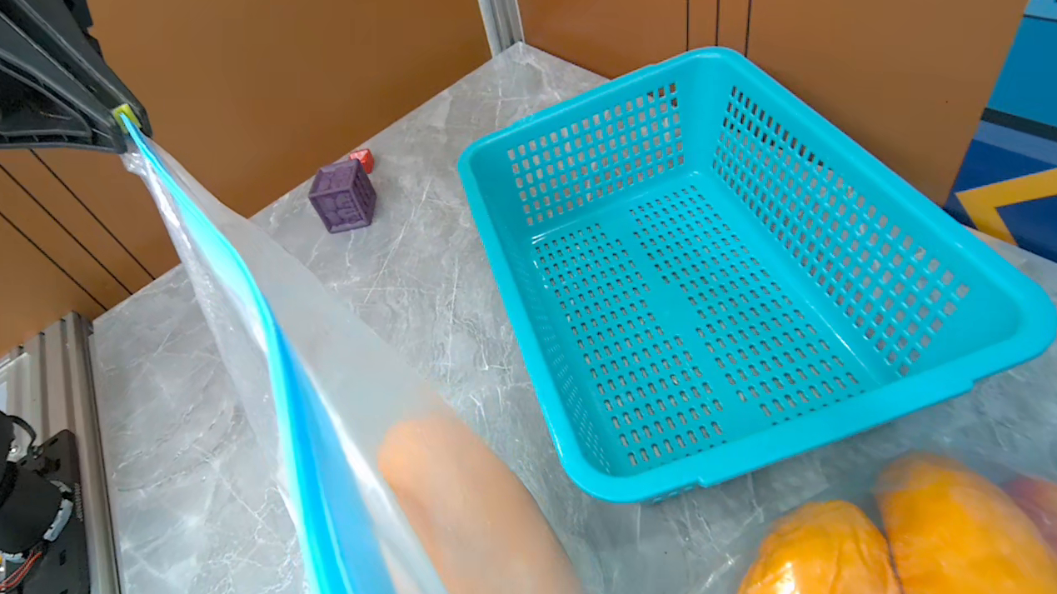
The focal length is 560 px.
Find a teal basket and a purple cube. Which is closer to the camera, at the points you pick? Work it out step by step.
Teal basket: pixel (746, 295), depth ≈ 46.0 cm
Purple cube: pixel (341, 187), depth ≈ 63.9 cm
Depths: 46.0 < 63.9
Answer: teal basket
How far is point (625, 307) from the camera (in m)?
0.486
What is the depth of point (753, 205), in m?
0.494
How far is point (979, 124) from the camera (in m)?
0.420
